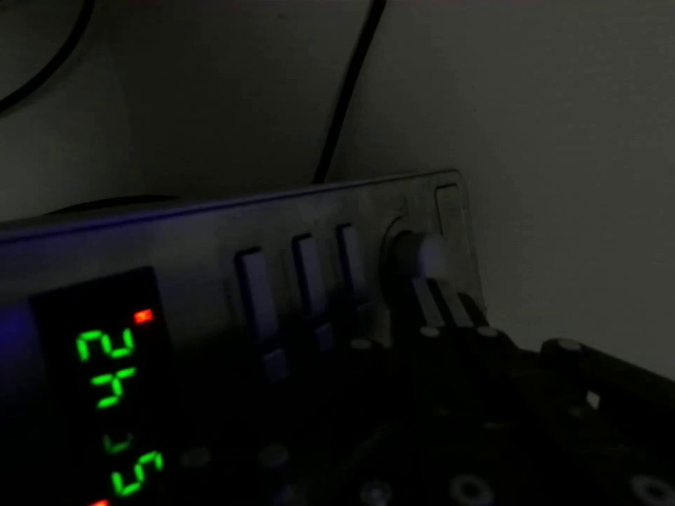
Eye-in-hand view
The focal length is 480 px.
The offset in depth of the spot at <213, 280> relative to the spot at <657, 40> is -3.5 inches.
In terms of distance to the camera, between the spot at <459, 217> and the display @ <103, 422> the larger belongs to the spot at <459, 217>.
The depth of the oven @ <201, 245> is 4.6 inches.
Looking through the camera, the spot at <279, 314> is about 5.4 inches away.
